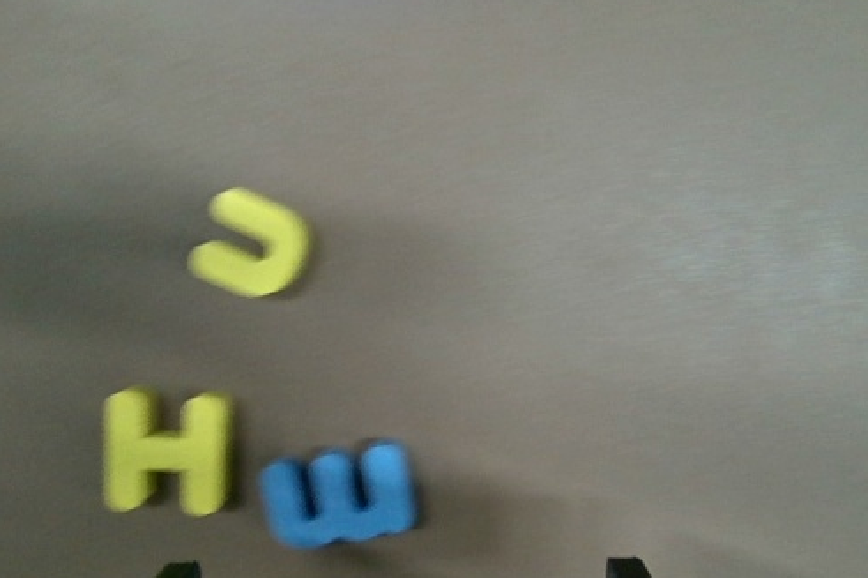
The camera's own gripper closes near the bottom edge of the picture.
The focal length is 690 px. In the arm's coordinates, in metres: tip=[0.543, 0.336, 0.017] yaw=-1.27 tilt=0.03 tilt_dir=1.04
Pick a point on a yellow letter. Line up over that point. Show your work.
Yellow letter: pixel (138, 449)
Where the gripper would land: (412, 531)
Gap right in the picture ≈ -0.070 m
Gap up in the picture ≈ 0.026 m
Picture right, in the arm's axes = (cos(yaw), sin(yaw)) = (cos(-1.27), sin(-1.27)) = (0.296, -0.955)
Picture up, in the arm's axes = (-sin(yaw), cos(yaw)) = (0.955, 0.296)
Move = gap right × picture right + gap up × picture up = -0.070 × (0.296, -0.955) + 0.026 × (0.955, 0.296) = (0.004, 0.075) m
Target = tip + move = (0.543, 0.336) + (0.004, 0.075) = (0.547, 0.411) m
Length of the move = √(0.004² + 0.075²) = 0.075 m
Lined up already (within 0.02 m)? 0.075 ≥ 0.02, so no
